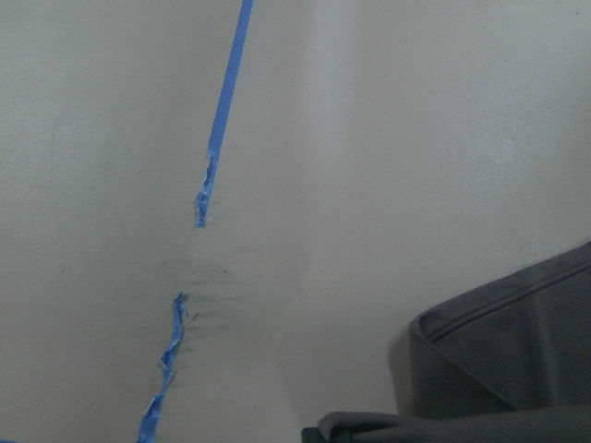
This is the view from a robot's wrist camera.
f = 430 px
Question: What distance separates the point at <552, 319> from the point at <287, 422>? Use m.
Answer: 0.169 m

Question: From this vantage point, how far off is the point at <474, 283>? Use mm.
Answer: 270 mm

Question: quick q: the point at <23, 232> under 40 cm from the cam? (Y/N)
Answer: Y

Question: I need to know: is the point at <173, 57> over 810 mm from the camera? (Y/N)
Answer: N

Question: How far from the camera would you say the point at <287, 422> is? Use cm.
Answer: 24.2 cm

